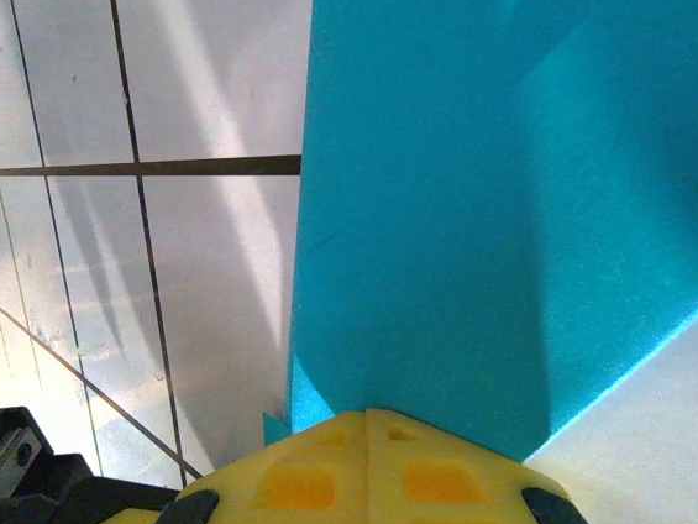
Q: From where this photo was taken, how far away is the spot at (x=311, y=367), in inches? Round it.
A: 4 in.
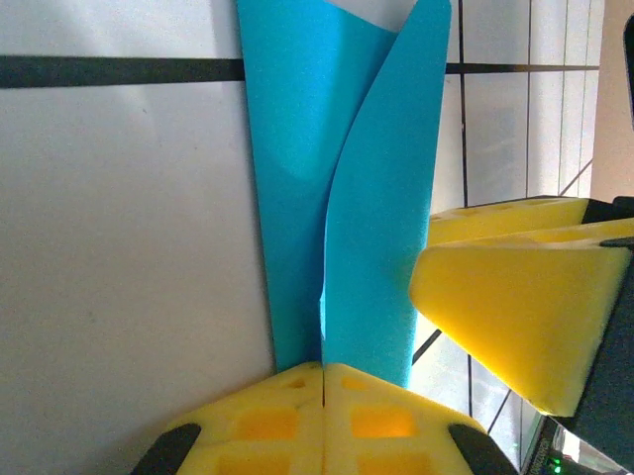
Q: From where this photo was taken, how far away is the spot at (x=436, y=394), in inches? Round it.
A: 7 in.
